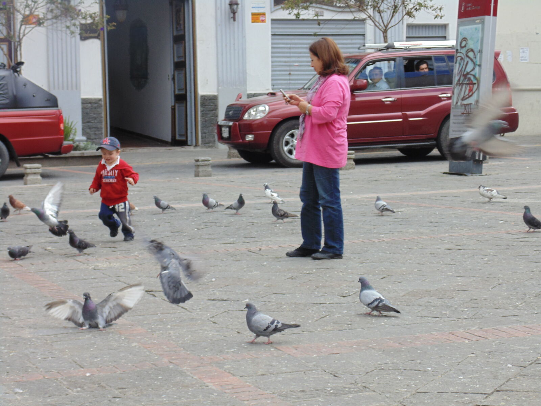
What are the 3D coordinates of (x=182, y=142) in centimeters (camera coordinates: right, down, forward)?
(-220, -152, 3567)

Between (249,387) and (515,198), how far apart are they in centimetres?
1155

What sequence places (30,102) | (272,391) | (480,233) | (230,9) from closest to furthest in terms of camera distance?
1. (272,391)
2. (480,233)
3. (30,102)
4. (230,9)

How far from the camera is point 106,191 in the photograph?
43.5ft

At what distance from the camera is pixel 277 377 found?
6.59 meters

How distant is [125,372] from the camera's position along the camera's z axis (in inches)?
265

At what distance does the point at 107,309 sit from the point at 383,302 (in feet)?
5.20

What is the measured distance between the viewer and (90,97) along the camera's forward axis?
32014mm

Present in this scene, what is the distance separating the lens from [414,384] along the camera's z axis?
6.37m

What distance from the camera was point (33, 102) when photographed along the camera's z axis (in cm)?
2317

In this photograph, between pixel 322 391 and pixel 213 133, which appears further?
pixel 213 133

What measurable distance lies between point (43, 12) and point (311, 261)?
18.8 meters

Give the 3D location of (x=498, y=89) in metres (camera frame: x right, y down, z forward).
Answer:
(1.05, -0.52, 6.58)

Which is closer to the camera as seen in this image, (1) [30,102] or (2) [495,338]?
(2) [495,338]

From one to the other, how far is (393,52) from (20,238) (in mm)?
12834

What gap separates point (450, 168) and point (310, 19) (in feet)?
44.8

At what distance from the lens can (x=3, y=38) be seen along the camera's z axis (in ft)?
99.2

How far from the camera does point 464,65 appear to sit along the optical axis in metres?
21.8

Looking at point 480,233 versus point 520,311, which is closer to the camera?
point 520,311

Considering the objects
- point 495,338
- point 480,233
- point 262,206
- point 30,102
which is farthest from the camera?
point 30,102

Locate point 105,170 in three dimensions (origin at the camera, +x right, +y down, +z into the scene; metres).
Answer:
(-1.53, -0.31, 13.24)

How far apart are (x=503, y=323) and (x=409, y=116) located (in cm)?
1710

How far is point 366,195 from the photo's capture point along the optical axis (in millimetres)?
18259
